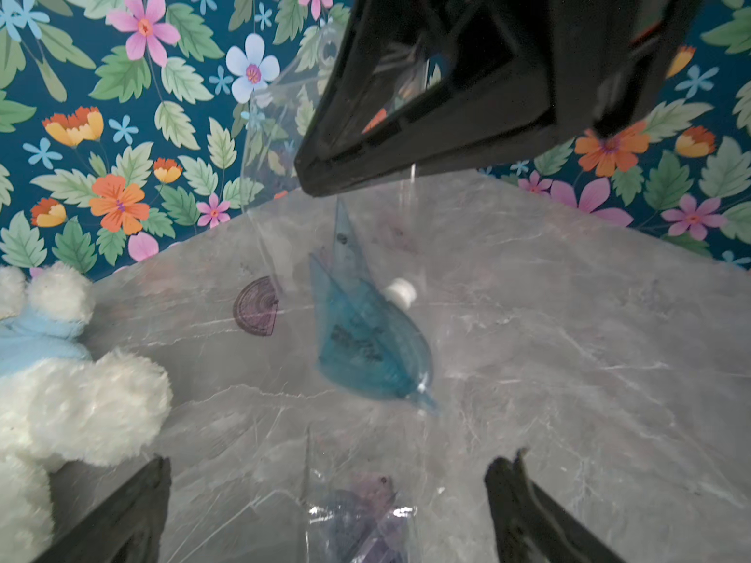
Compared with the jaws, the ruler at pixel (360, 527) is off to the right.
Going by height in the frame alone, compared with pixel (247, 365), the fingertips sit lower.
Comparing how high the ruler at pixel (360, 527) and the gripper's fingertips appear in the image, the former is lower.
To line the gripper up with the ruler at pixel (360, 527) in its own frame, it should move 2.0 cm to the right and 16.9 cm down.
